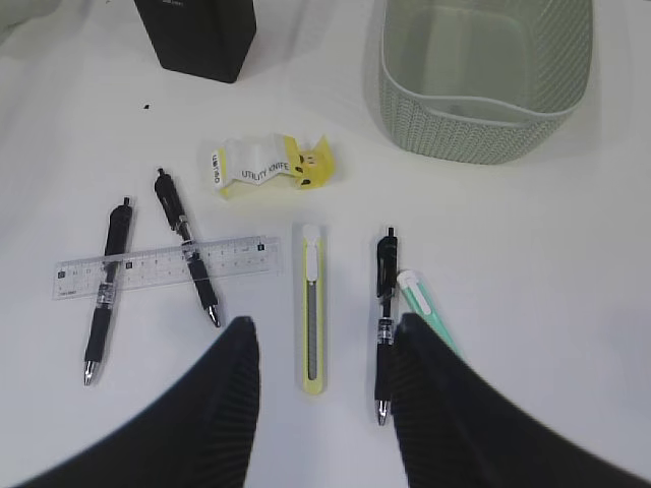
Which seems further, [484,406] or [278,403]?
[278,403]

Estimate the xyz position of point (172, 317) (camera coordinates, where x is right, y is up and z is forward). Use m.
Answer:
(-0.116, -0.069, 0.375)

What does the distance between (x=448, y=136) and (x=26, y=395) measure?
35.8 cm

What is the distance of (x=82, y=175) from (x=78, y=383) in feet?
0.565

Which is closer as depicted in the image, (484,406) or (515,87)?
(484,406)

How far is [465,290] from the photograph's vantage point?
384mm

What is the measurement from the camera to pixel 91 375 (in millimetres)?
353

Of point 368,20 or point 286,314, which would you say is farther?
point 368,20

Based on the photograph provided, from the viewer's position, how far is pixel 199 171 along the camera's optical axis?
1.404ft

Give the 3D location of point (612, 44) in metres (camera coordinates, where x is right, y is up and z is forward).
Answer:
(0.275, 0.174, 0.485)

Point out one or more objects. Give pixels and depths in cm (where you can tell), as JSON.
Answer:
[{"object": "green basket", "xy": [479, 72], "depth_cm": 47.1}, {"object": "clear ruler", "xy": [167, 267]}, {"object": "yellow knife", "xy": [312, 306], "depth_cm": 37.1}, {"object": "teal pen", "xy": [427, 308], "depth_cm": 36.5}]

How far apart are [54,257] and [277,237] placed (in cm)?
17.4

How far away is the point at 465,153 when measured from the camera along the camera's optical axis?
1.335 feet

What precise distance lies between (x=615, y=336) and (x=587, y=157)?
0.505 feet

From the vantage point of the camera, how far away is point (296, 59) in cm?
47.8

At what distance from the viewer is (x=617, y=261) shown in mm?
393

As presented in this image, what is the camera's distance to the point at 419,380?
3.65 inches

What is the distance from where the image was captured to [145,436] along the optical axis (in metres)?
0.071
